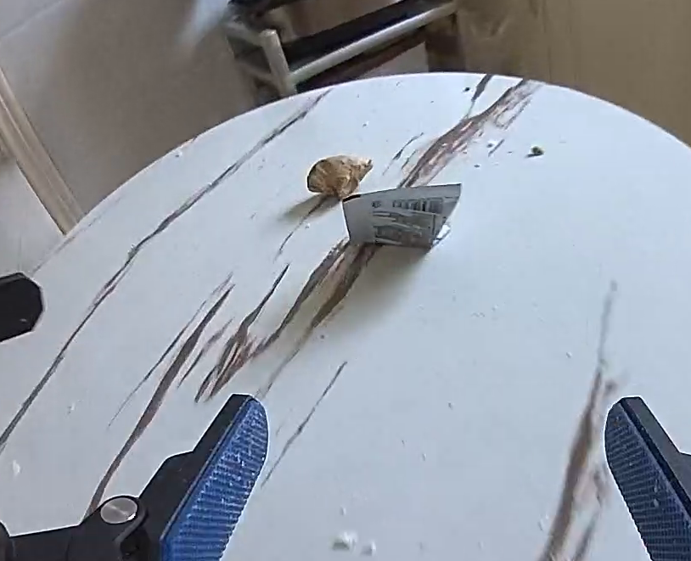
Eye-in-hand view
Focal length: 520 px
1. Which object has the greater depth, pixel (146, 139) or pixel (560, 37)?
pixel (146, 139)
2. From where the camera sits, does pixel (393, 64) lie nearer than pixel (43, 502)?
Nope.
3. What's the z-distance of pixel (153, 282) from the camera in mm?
347
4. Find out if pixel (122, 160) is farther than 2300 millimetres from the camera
Nope.
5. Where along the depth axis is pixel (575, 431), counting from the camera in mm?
185
